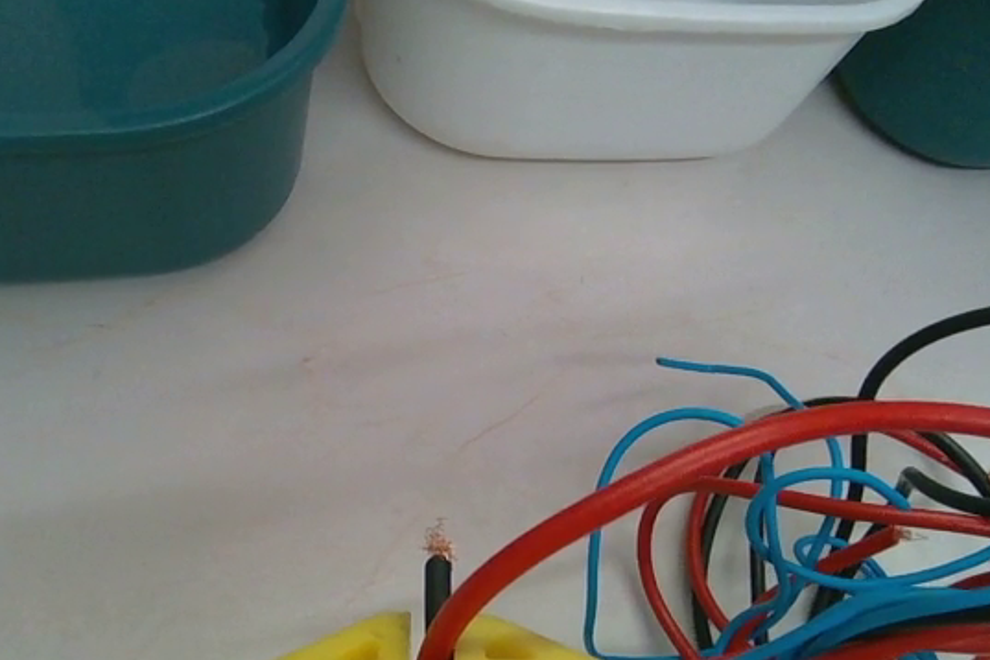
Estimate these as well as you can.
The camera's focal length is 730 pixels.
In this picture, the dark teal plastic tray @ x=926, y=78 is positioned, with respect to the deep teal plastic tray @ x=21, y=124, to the right.
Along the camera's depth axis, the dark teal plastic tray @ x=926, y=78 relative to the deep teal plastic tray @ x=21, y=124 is farther.
